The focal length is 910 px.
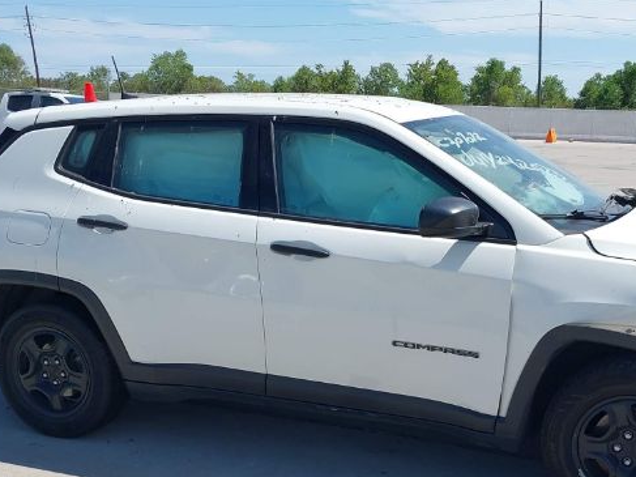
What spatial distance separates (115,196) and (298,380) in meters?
1.38

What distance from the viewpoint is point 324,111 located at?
4.46m

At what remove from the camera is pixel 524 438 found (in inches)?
158

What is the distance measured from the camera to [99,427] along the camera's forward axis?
510 centimetres

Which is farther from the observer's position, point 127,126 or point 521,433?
point 127,126

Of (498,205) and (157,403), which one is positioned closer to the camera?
(498,205)

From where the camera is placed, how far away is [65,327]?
493 centimetres

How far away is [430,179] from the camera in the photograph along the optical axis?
13.6ft

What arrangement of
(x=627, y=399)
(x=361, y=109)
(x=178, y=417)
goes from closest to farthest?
1. (x=627, y=399)
2. (x=361, y=109)
3. (x=178, y=417)

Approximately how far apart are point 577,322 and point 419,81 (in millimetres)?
66501

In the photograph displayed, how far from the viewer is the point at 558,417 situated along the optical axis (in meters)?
3.88

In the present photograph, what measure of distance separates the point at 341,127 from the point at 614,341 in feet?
5.36

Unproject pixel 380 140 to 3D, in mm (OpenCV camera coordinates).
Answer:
(296, -457, 4294)

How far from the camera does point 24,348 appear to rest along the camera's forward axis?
511cm

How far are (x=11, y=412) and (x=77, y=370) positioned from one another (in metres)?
0.80

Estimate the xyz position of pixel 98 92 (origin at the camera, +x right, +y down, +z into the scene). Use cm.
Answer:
(-932, -620, 4031)

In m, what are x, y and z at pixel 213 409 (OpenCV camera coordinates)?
(-0.63, 1.04, 5.52)

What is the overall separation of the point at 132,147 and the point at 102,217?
1.35 ft

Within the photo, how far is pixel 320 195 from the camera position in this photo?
4.39m

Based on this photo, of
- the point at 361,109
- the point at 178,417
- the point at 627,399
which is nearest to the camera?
the point at 627,399

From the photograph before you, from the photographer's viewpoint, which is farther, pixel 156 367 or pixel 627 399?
pixel 156 367

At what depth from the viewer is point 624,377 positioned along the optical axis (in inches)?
147

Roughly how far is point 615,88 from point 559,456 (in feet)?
244
